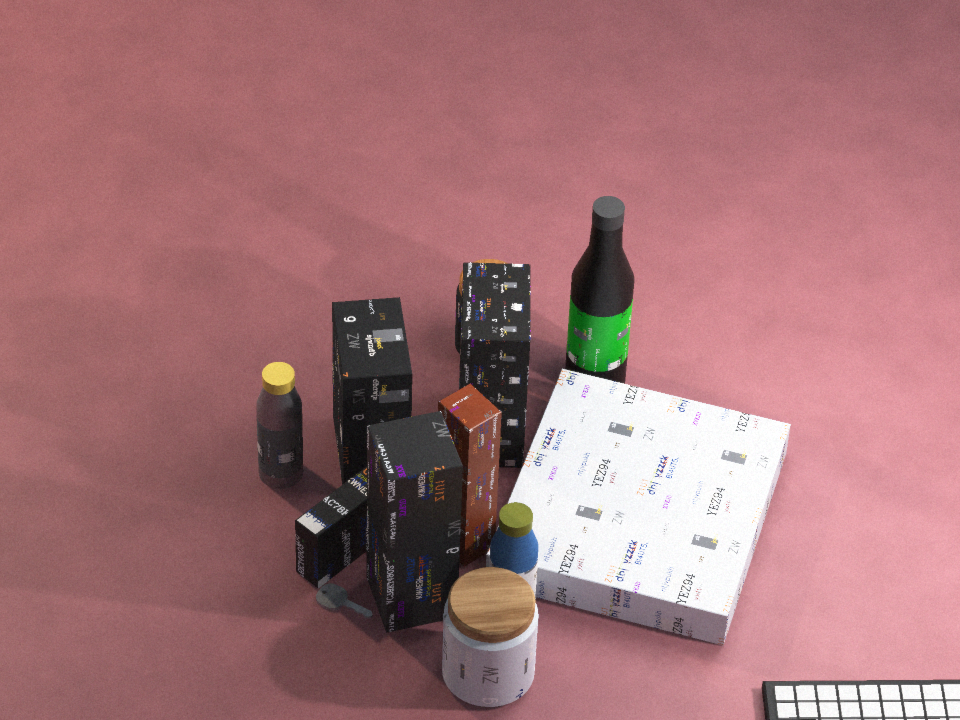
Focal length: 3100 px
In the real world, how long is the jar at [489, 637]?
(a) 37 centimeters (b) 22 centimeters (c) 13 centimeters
(c)
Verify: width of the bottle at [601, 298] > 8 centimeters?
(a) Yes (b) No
(b)
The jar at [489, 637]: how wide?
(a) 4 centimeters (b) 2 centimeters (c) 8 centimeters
(c)
